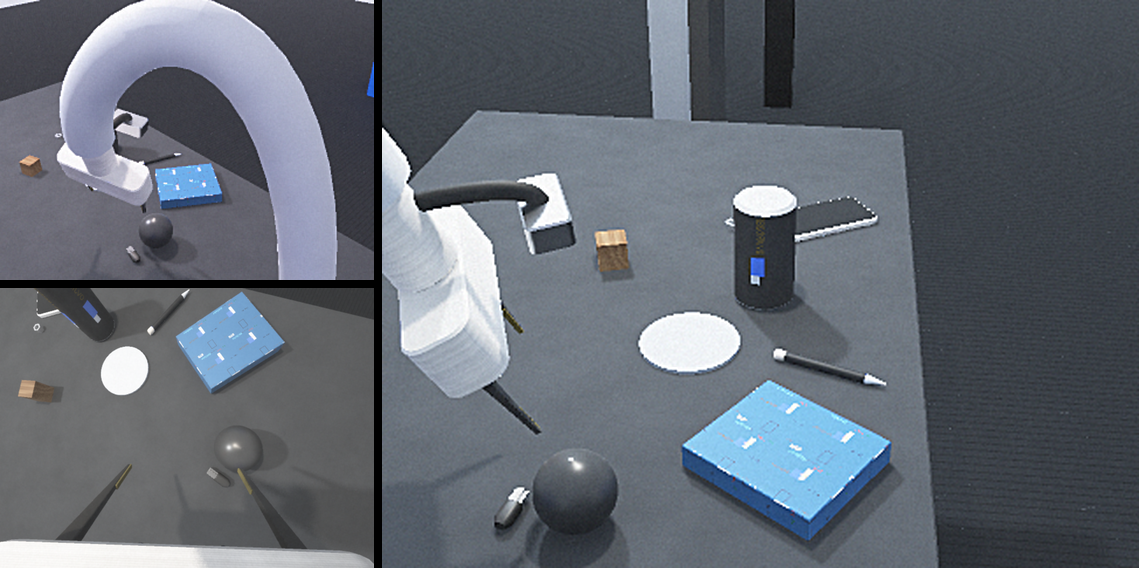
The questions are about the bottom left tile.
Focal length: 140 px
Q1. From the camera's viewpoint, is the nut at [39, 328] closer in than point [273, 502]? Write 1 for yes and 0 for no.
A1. 0

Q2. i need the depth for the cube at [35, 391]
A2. 27 cm

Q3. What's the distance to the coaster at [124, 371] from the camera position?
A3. 28 cm

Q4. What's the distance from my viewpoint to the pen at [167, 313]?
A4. 27 cm

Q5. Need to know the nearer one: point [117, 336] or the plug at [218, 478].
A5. the plug at [218, 478]

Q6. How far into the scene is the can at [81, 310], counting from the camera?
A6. 23 cm

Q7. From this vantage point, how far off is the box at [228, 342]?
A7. 23 cm

